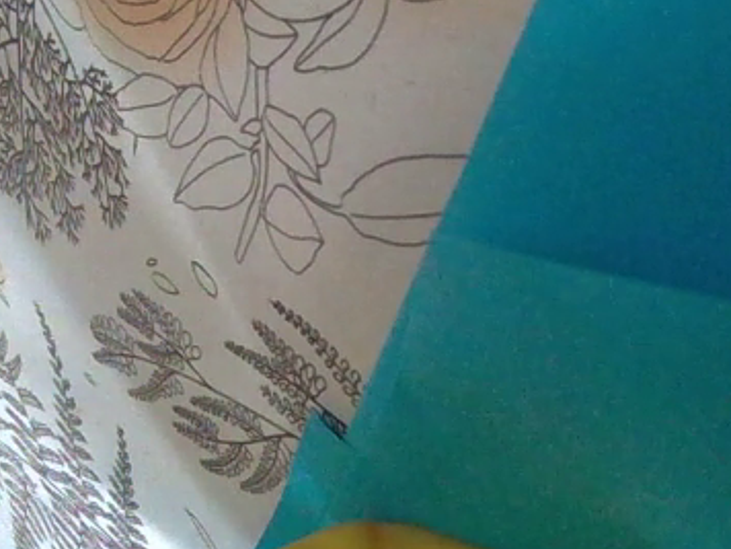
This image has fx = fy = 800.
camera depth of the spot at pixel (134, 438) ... 135mm
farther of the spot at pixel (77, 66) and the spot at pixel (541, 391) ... the spot at pixel (77, 66)
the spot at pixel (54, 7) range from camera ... 106mm
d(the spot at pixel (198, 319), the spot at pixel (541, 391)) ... 54mm
